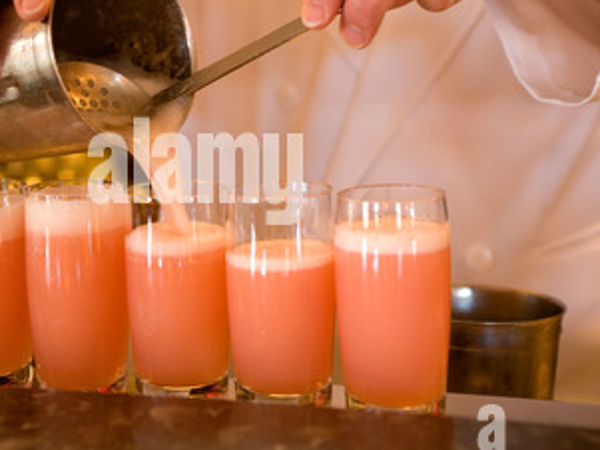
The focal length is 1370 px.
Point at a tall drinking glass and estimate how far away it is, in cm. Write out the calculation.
Position in the image: (393, 295)
Edges: (389, 186), (397, 409)
Size in pixels = √((397 − 389)² + (409 − 186)²) = 223 px
Real size ≈ 10.0 cm
Distance from the camera = focal length × real size ÷ size in pixels = 1370 × 10.0 ÷ 223 = 61.4 cm
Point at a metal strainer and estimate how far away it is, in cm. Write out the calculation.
Position in the image: (148, 86)
Edges: (72, 102), (305, 28)
Size in pixels = √((305 − 72)² + (102 − 28)²) = 244 px
Real size ≈ 12.6 cm
Distance from the camera = focal length × real size ÷ size in pixels = 1370 × 12.6 ÷ 244 = 70.7 cm
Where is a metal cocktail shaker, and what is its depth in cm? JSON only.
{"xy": [32, 76], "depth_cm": 65.3}
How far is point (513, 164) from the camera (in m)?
0.913
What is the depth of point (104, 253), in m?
0.665
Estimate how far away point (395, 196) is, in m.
0.634
